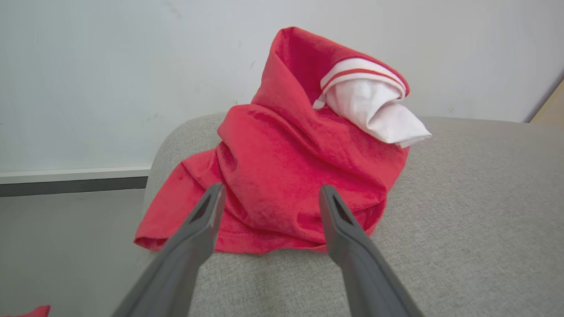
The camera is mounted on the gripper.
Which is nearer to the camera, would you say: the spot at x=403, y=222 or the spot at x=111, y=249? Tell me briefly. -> the spot at x=403, y=222
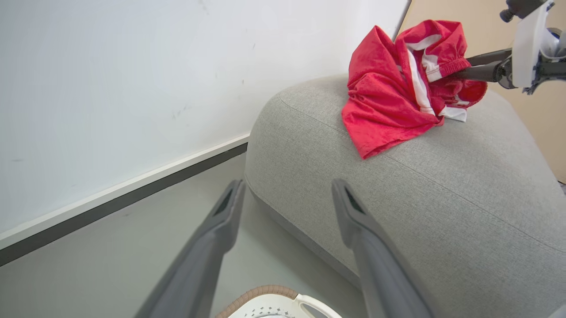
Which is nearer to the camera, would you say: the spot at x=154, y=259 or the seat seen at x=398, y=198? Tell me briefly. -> the seat seen at x=398, y=198
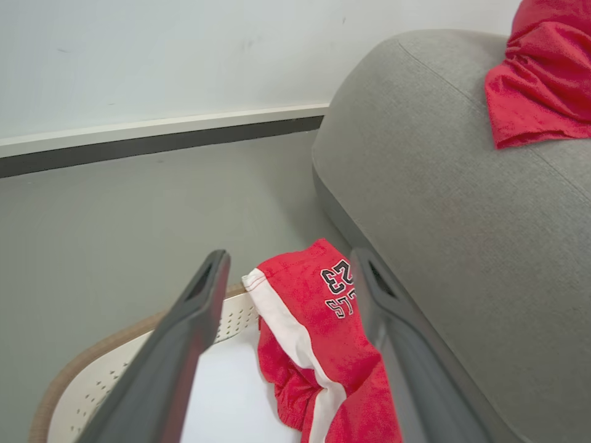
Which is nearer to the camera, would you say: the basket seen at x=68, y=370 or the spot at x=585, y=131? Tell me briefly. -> the basket seen at x=68, y=370
